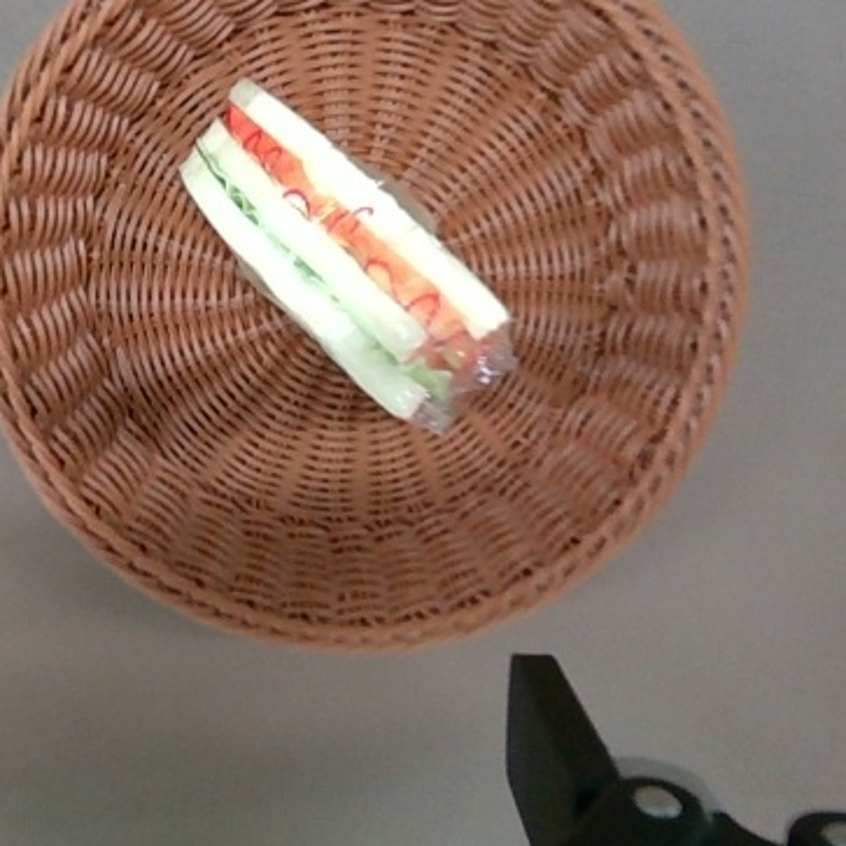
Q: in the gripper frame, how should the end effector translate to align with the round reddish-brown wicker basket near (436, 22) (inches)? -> You point straight at the round reddish-brown wicker basket after moving 2.4 inches to the right and 6.2 inches up.
